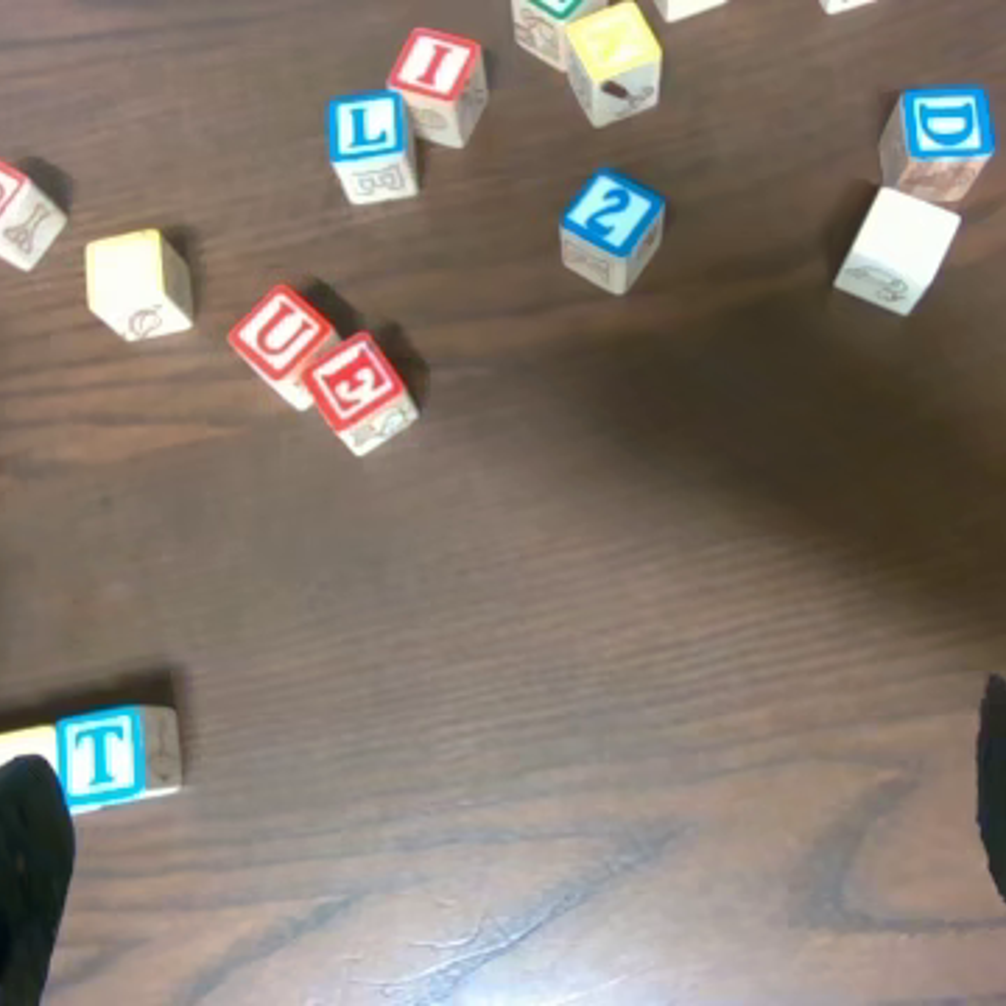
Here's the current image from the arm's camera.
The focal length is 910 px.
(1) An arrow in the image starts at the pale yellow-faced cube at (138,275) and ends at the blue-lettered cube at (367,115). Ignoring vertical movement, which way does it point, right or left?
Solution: Right
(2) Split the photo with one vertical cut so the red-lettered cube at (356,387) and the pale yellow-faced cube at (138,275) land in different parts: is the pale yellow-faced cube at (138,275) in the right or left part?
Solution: Left
